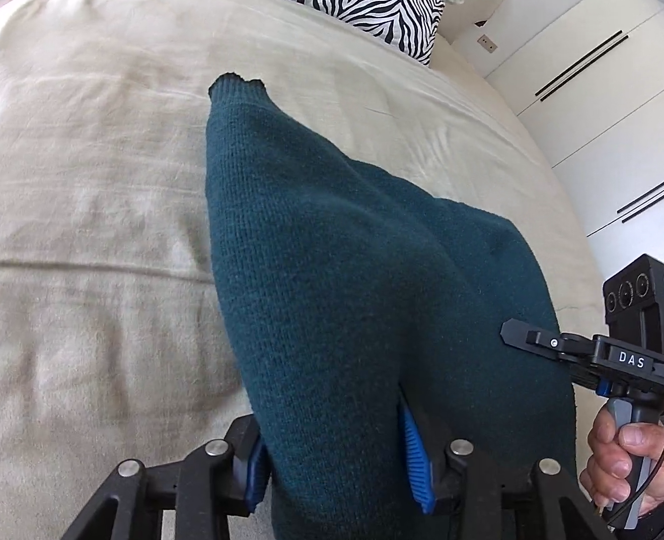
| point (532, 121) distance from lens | 161cm |
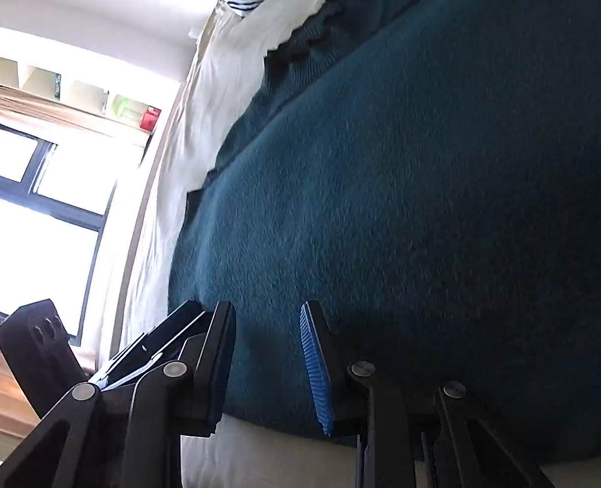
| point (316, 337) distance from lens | 10cm |
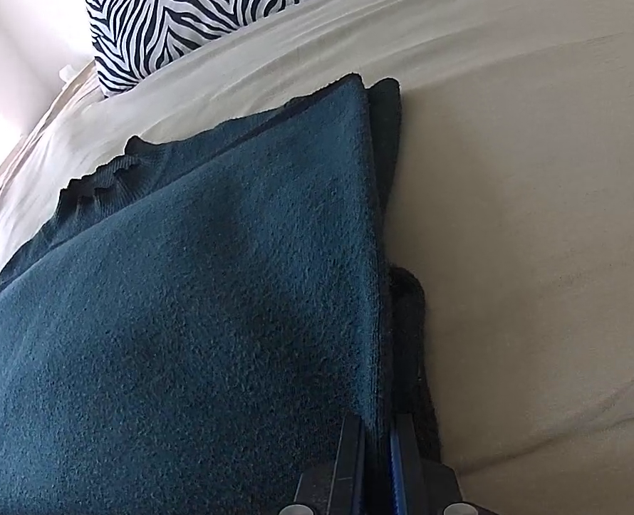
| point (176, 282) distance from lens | 23cm |
